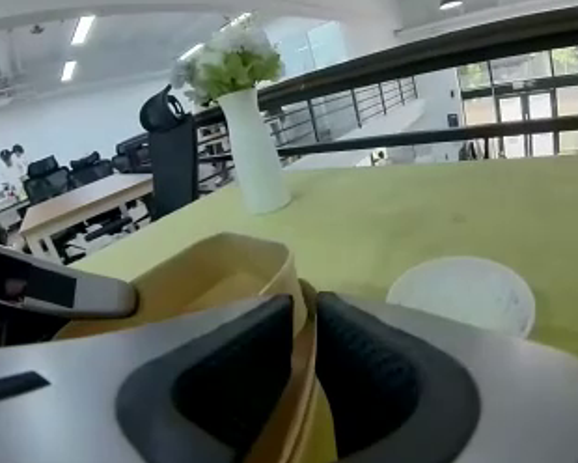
(1) Work out which of the spot at (278,66) and the spot at (110,165) is closer to the camera.
Solution: the spot at (278,66)
(2) Work out which of the spot at (213,84) and the spot at (299,77) is closer to the camera.
Solution: the spot at (213,84)
(3) Work out which of the spot at (496,55) and the spot at (388,245) is closer to the camera.
Solution: the spot at (388,245)
(4) i need the depth for the spot at (319,148)
Solution: 35.1 in
(5) If you measured straight from the spot at (319,148) to the spot at (110,165) with a ruler, what would you get?
Solution: 112.5 in
(6) dist the spot at (278,66) to the spot at (213,84)?
Solution: 4.8 in
